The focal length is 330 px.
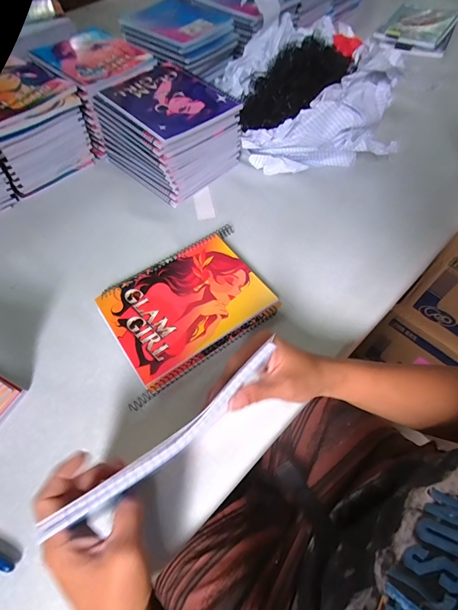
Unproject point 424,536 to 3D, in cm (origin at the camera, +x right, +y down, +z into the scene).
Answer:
(14.0, 16.6, 23.9)

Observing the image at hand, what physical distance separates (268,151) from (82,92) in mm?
330

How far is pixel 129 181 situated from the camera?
1.953ft

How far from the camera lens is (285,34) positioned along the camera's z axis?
2.026 ft

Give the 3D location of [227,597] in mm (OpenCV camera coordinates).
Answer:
(-1, 349, 397)

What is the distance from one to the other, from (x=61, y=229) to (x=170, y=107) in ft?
0.867

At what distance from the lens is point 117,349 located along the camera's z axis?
1.367 ft

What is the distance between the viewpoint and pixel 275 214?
549mm

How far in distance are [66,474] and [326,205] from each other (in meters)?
0.515

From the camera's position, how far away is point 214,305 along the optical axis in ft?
1.425

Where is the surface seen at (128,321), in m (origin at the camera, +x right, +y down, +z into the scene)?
(-0.128, 0.021, 0.425)

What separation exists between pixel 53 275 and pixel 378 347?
0.912 meters

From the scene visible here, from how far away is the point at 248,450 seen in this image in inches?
14.06

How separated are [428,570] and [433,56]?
0.990 meters

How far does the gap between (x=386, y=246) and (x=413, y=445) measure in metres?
0.290

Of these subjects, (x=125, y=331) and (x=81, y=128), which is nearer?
(x=125, y=331)

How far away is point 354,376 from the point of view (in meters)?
0.322

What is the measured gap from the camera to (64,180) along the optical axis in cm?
61.2

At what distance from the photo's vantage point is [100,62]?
598 millimetres

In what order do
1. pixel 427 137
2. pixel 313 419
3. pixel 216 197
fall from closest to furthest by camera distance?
1. pixel 313 419
2. pixel 216 197
3. pixel 427 137

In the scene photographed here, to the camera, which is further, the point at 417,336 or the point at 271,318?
the point at 417,336

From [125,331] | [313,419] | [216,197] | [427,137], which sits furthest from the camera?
[427,137]

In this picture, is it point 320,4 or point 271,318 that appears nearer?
point 271,318
